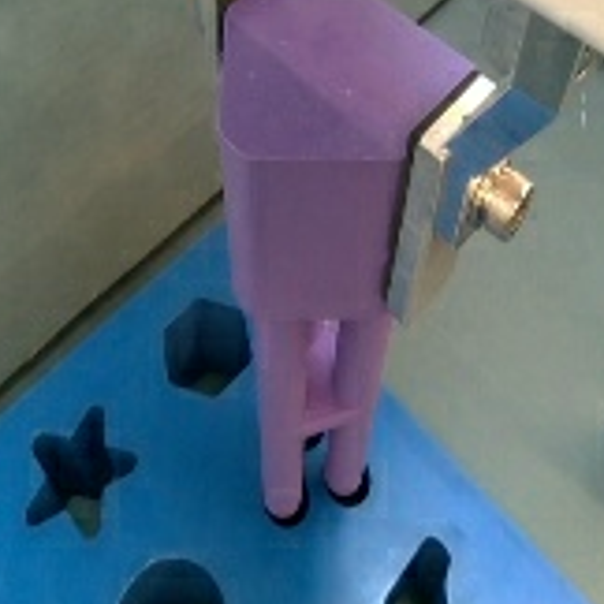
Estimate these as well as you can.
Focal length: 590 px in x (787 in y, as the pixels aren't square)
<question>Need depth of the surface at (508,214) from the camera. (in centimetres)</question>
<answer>Around 11.3 centimetres.</answer>
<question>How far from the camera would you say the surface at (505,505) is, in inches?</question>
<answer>Close to 11.3 inches.</answer>
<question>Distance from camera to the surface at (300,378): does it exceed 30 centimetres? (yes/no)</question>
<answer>No.</answer>
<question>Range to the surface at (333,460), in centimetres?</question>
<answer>It's about 21.7 centimetres away.</answer>
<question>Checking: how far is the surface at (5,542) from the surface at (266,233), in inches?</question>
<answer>I get 6.3 inches.</answer>
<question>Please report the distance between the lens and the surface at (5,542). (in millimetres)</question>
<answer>221 millimetres.</answer>
